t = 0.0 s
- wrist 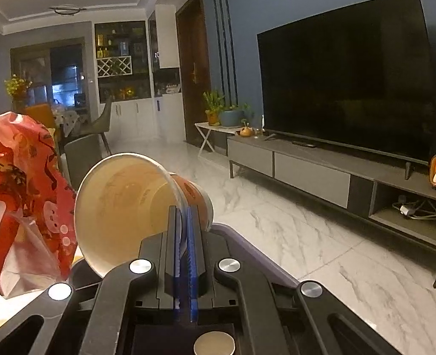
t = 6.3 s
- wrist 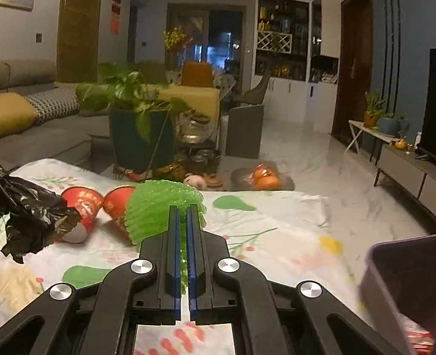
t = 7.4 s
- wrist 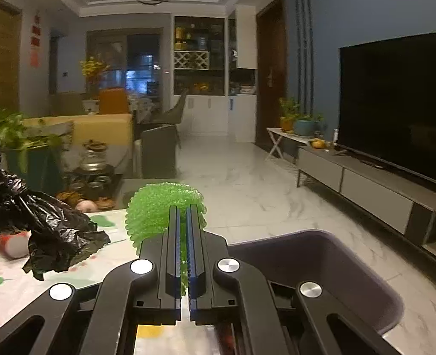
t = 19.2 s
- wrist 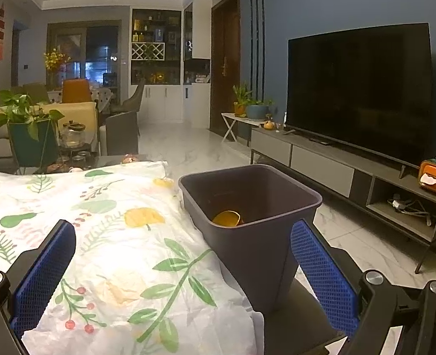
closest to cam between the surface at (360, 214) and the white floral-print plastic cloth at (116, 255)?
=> The white floral-print plastic cloth at (116, 255).
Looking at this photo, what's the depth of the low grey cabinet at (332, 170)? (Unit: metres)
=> Roughly 1.58 m.
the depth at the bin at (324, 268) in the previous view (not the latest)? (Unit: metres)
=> Roughly 0.38 m.
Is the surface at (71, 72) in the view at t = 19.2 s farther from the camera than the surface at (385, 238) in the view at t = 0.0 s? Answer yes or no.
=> Yes.
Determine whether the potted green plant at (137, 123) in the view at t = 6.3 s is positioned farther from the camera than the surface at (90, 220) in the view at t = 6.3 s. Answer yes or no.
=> Yes.
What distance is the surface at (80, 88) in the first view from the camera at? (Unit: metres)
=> Roughly 4.07 m.
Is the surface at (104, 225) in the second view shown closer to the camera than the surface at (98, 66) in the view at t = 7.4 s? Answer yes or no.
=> Yes.
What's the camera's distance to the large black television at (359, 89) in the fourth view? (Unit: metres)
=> Roughly 1.56 m.
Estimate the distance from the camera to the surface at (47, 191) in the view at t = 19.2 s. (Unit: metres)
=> Roughly 0.50 m.
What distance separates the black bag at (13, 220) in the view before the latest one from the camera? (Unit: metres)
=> Roughly 0.13 m.
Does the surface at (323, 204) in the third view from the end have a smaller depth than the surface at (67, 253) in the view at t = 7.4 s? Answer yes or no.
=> No.
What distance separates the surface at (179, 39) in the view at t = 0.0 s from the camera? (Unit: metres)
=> Roughly 3.90 m.
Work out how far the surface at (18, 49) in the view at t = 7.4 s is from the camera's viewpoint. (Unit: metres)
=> Roughly 2.43 m.
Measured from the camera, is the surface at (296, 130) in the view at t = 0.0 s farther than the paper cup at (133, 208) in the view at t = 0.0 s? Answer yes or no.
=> Yes.
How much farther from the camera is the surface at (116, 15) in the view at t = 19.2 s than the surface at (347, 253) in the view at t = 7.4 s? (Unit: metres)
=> 3.71 m.
